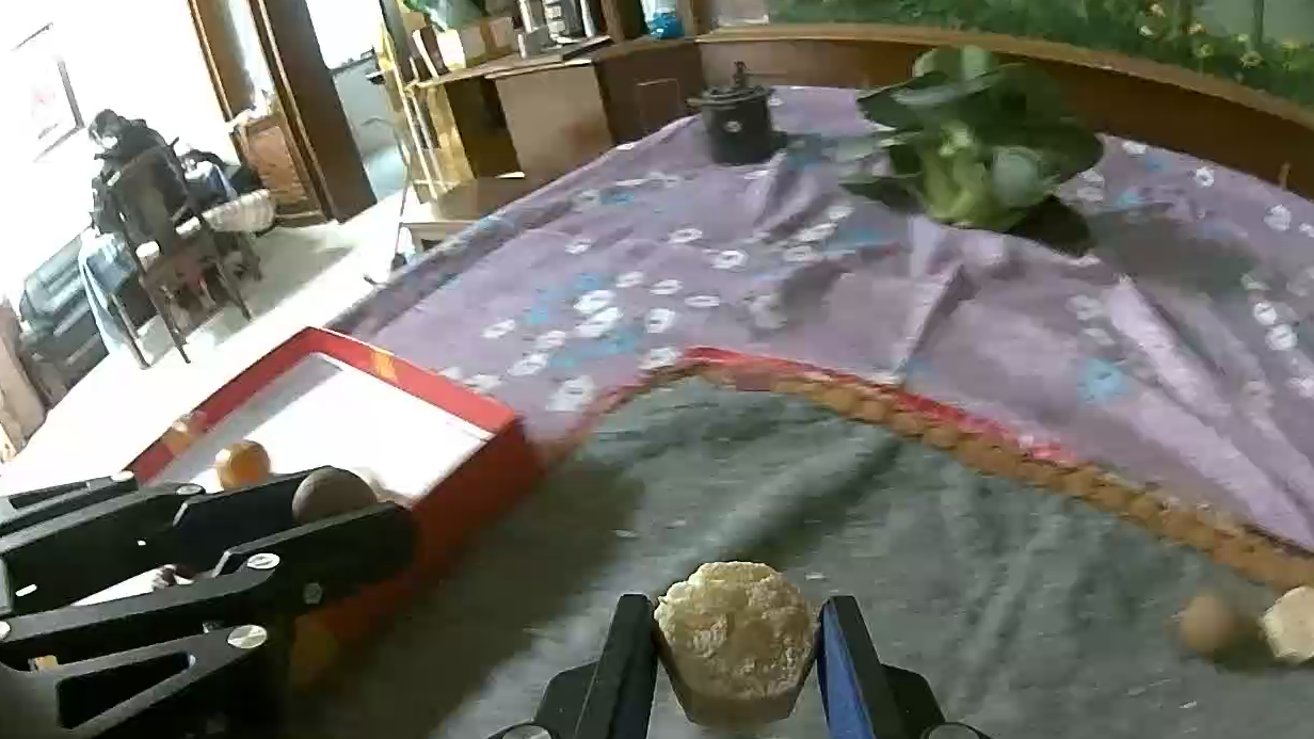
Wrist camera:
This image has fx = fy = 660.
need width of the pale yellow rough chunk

roughly 0.027m

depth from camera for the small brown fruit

roughly 0.158m

